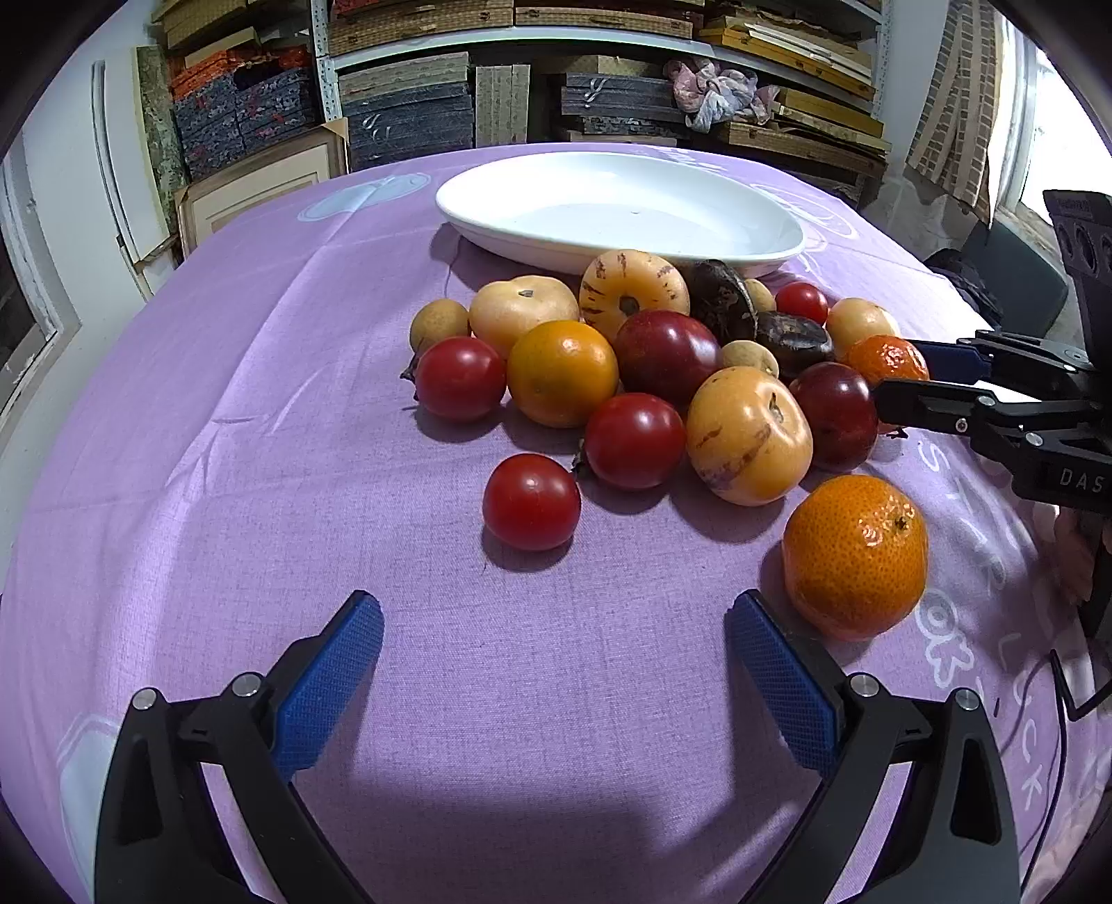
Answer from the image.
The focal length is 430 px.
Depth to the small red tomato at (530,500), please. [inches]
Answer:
Somewhere near 4.3 inches.
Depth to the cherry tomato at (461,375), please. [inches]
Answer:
Somewhere near 5.4 inches.
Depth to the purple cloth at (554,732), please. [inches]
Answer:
Somewhere near 3.8 inches.
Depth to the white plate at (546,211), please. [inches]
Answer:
Somewhere near 11.0 inches.
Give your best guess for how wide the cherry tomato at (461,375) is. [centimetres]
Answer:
3.1 centimetres
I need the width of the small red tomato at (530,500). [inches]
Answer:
1.0 inches or so.
